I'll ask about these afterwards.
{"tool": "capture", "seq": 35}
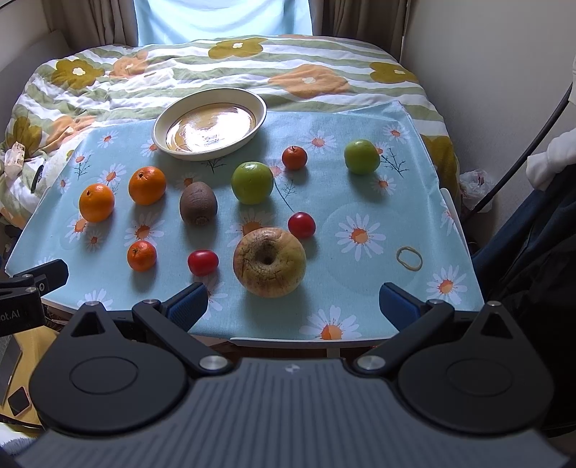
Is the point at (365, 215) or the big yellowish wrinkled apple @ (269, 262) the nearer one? The big yellowish wrinkled apple @ (269, 262).
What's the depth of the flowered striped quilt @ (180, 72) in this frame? 93.5 cm.
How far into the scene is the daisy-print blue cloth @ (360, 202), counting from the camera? 36.0 cm.
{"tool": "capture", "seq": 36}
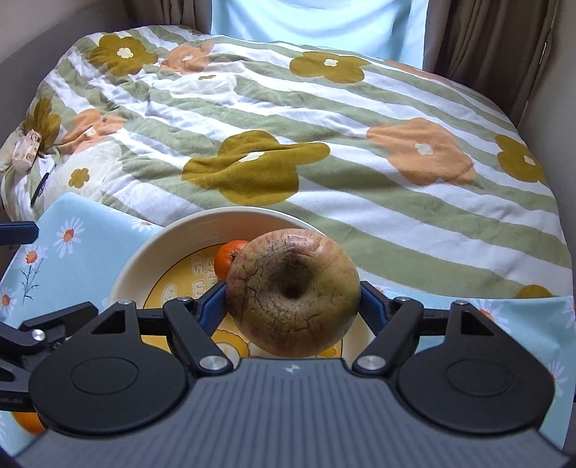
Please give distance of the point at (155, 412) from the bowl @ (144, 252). 18.3 cm.
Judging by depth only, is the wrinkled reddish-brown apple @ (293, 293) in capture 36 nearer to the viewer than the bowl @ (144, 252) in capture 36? Yep.
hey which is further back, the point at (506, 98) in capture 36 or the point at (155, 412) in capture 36 The point at (506, 98) in capture 36.
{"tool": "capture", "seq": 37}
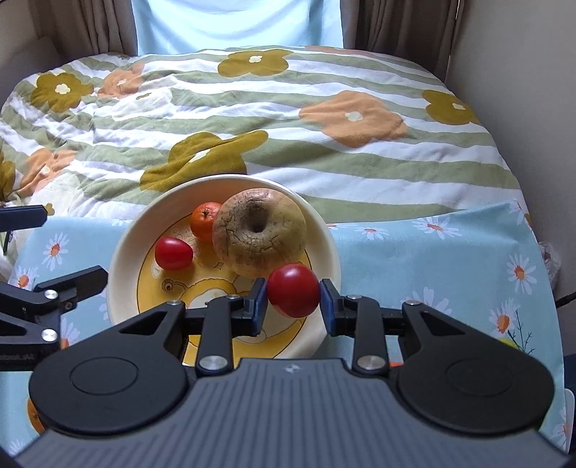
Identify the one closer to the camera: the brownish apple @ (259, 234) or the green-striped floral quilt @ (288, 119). The brownish apple.
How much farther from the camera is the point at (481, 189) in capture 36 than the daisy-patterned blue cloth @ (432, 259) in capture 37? 26.7 cm.
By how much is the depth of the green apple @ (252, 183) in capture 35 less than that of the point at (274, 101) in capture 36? 37.5 cm.
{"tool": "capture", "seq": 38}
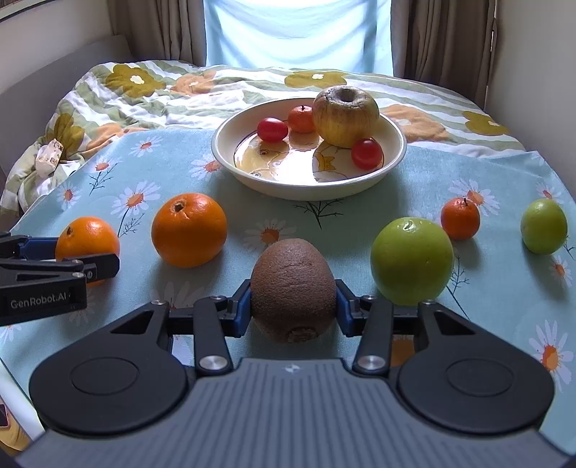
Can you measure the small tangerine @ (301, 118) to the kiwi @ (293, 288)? 23.6 cm.
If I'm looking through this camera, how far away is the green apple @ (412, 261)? 14.0 cm.
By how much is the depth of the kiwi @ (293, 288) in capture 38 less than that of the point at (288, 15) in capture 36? 93.6 cm.
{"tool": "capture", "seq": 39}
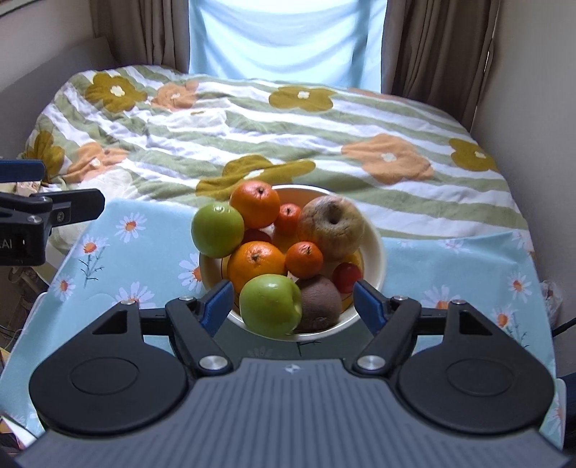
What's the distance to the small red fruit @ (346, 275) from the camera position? 26.8 cm.
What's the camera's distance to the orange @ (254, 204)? 28.5 cm.
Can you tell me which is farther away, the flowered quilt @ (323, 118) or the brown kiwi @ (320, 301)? The flowered quilt.
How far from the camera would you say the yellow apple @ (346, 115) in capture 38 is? 24.3 cm.
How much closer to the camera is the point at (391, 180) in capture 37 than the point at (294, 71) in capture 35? 37.9 cm.
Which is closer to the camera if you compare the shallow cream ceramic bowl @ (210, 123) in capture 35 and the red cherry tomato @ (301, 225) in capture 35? The red cherry tomato.
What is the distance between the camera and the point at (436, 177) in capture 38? 25.7 cm.
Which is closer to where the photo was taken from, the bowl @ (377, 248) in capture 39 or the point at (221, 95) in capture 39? The bowl @ (377, 248) in capture 39.
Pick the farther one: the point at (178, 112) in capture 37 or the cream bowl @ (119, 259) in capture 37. The point at (178, 112) in capture 37.
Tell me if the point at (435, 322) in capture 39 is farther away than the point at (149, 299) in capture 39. Nope.
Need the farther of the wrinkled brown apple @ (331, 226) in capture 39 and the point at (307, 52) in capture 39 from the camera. The point at (307, 52) in capture 39.
